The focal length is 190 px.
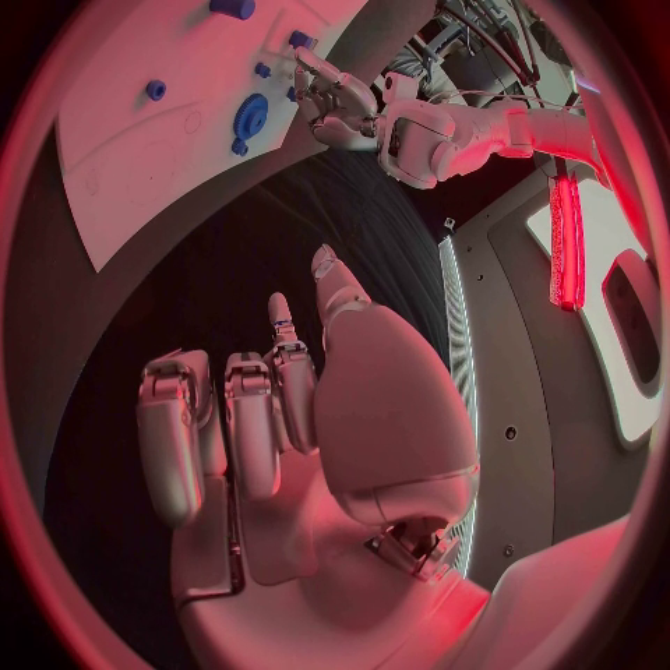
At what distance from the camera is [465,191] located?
6.661 feet

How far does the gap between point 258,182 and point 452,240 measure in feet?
9.898

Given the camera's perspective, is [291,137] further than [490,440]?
No

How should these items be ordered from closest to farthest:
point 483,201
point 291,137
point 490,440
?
point 291,137
point 490,440
point 483,201

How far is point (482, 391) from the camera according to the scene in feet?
3.962

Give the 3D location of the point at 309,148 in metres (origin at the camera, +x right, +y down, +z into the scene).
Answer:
(-0.066, -0.483, 0.497)

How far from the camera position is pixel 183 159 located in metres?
0.146

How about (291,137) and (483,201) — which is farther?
(483,201)

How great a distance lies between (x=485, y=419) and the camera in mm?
1092

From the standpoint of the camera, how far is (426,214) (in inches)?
93.98

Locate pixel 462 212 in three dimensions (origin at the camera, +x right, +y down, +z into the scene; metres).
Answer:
(2.021, -1.480, 2.211)

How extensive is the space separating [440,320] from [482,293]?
57.8 cm

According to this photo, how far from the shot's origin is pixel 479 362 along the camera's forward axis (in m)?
1.340

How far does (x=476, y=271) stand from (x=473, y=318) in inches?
22.77

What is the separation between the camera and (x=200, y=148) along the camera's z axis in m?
0.158

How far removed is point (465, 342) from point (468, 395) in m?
0.463

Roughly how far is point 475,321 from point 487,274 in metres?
0.528

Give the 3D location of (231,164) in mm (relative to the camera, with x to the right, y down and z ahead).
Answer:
(-162, -225, 236)

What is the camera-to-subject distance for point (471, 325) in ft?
5.169

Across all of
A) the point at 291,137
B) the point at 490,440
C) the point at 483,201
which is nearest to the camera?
the point at 291,137

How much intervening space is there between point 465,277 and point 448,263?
40.1 cm

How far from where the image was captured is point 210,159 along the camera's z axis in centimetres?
18.8
